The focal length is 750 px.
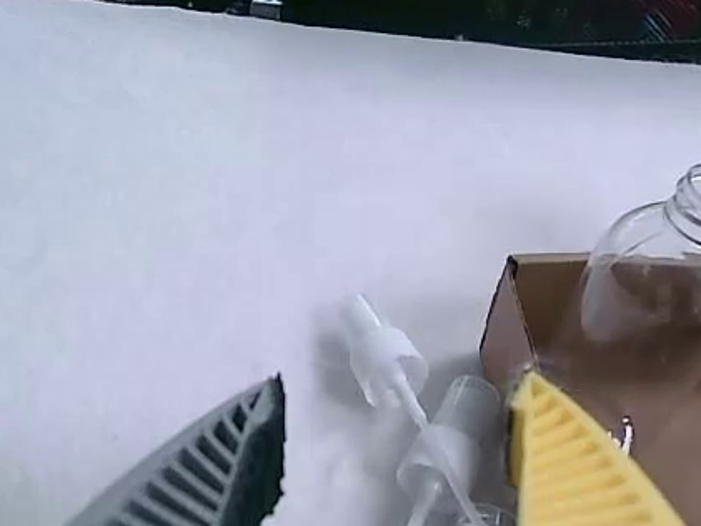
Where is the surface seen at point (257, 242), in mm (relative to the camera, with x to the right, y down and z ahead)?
(-44, -10, 353)

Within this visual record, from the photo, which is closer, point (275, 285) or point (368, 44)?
point (275, 285)

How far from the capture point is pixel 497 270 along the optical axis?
350mm

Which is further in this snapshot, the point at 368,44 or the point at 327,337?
the point at 368,44

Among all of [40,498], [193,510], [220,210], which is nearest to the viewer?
[193,510]

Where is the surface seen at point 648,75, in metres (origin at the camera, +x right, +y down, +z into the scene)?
(0.186, -0.117, 0.472)

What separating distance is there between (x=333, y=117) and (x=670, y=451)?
244mm

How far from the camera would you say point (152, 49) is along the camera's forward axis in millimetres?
468

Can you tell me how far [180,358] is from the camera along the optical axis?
0.998 ft

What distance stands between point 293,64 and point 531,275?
248 millimetres

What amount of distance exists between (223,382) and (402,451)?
2.95 inches

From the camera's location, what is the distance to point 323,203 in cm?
37.4

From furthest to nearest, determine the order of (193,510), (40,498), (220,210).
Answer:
1. (220,210)
2. (40,498)
3. (193,510)

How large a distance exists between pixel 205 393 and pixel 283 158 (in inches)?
5.92

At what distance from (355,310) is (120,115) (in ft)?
0.635

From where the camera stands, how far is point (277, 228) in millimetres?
360

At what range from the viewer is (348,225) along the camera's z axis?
0.365 metres

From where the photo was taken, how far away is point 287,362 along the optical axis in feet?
1.007

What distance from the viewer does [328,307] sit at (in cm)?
33.0

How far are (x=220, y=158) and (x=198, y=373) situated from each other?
0.138 meters

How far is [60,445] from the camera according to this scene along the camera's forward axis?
0.894 feet

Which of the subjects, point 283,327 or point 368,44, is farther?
point 368,44

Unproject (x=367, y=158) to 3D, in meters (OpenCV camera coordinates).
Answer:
(0.009, -0.056, 0.402)
